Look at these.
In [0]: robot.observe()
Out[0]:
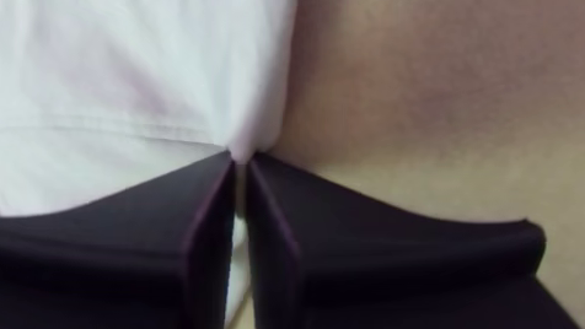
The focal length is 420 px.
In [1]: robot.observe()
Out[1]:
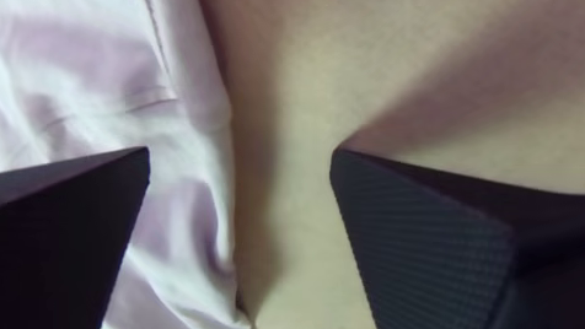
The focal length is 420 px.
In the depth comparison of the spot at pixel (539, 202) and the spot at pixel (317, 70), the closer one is the spot at pixel (539, 202).
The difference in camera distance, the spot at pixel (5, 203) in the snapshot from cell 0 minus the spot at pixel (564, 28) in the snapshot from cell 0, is 6.4 centimeters.
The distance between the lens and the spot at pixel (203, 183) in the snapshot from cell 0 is 8.0 centimeters.
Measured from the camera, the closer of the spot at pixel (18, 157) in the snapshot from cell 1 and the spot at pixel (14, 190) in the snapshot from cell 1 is the spot at pixel (14, 190) in the snapshot from cell 1.
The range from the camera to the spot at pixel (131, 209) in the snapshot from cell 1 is 10.9 centimeters.
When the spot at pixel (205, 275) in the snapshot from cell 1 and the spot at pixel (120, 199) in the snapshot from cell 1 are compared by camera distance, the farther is the spot at pixel (205, 275) in the snapshot from cell 1.
